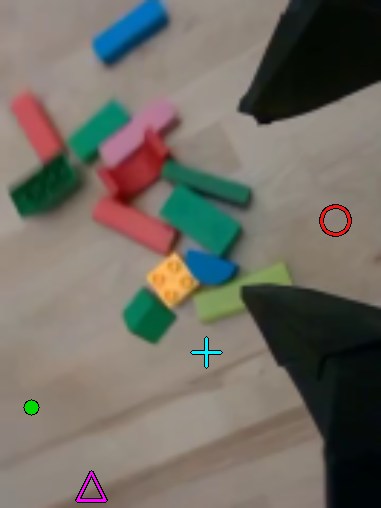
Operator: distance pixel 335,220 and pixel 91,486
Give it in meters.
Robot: 0.295 m
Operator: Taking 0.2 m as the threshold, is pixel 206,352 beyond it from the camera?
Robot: yep
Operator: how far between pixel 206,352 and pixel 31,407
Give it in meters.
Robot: 0.168 m
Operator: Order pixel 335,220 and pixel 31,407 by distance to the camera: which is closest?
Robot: pixel 335,220
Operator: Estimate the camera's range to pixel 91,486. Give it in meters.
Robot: 0.295 m
